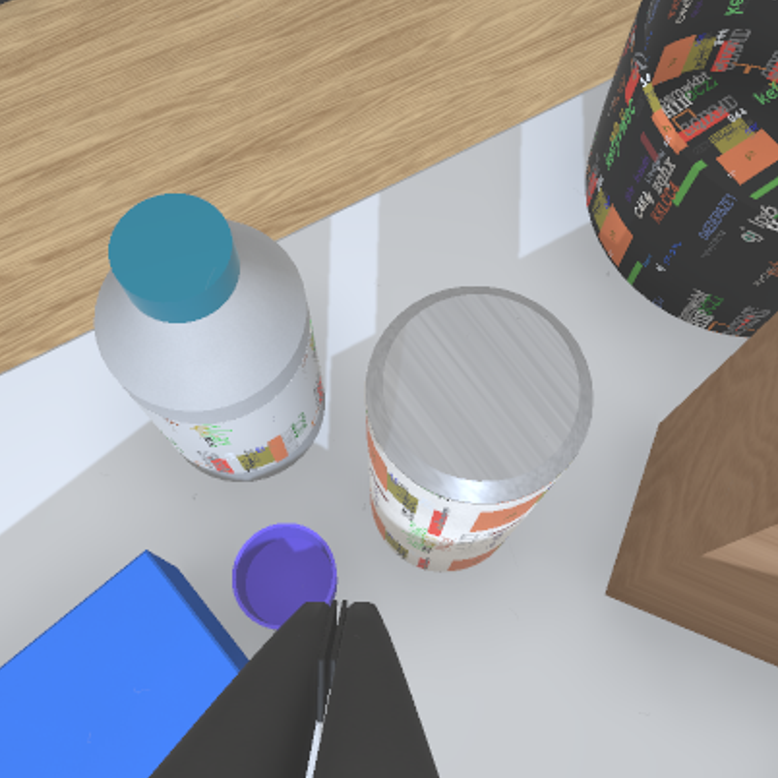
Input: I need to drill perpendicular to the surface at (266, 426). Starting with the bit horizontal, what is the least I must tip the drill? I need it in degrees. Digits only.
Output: 0
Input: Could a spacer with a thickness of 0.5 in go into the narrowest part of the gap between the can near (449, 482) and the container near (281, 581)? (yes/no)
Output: Yes.
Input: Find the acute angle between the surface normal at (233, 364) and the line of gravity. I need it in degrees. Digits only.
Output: 56
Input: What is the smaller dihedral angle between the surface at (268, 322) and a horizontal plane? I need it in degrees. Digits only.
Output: 56
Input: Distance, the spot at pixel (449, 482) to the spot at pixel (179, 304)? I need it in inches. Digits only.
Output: 3.1
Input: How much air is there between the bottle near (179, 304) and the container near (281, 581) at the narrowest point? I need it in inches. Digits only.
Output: 0.9
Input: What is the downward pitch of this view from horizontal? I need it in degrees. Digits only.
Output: 72
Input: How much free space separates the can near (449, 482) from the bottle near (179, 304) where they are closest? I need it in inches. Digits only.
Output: 1.0
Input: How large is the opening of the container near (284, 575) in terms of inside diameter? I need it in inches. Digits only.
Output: 1.2
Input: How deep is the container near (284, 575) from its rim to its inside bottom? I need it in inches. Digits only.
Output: 0.8
